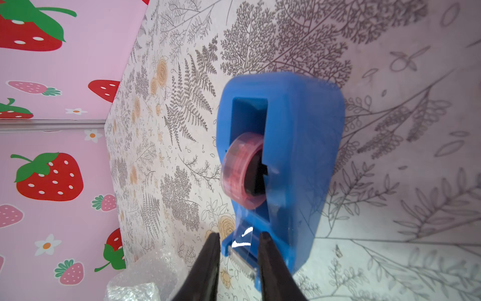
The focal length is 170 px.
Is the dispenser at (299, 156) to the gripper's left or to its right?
right
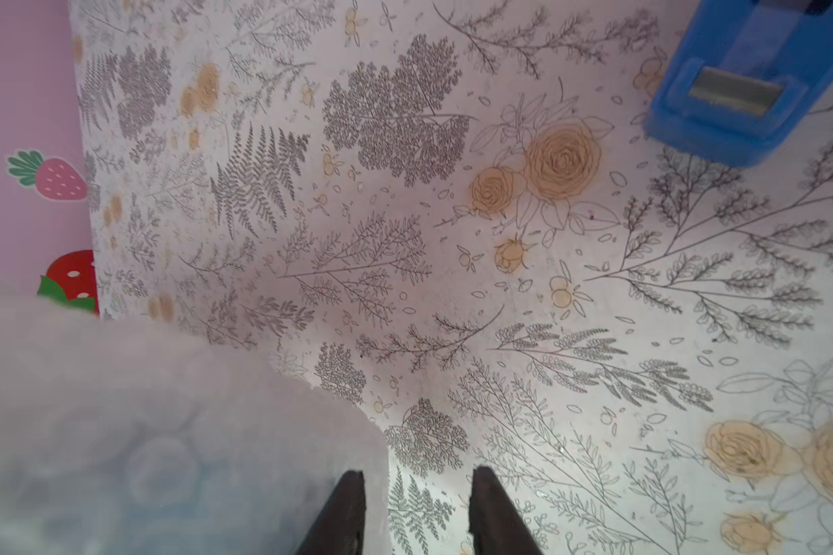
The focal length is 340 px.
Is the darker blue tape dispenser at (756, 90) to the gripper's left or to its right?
right
